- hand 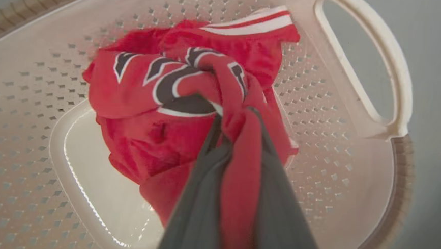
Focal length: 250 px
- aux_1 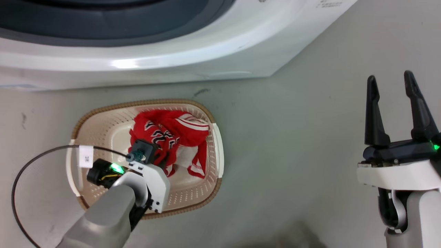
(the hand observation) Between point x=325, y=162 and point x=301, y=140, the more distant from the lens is point x=301, y=140.
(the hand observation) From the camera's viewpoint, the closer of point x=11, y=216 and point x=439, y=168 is point x=11, y=216.
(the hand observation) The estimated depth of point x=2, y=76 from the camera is 182 mm.
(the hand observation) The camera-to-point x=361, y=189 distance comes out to 202 mm.
